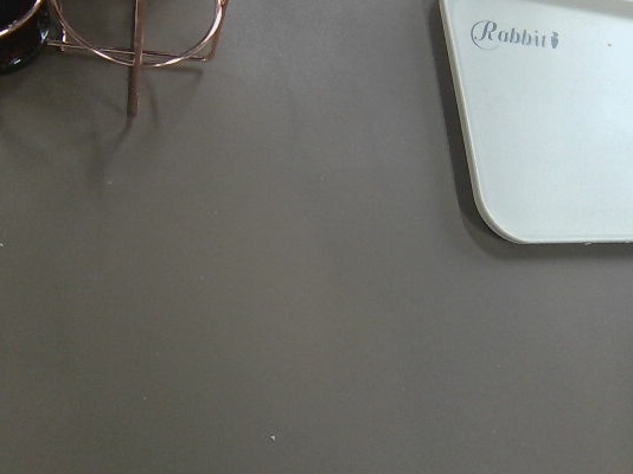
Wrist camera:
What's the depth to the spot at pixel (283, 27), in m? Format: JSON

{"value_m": 0.377}

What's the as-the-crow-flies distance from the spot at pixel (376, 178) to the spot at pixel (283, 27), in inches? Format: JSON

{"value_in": 4.8}

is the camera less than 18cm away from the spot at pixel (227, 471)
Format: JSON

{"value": false}

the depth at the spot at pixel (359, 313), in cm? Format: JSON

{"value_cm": 34.1}

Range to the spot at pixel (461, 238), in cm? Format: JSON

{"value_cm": 38.0}

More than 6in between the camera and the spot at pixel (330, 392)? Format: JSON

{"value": true}

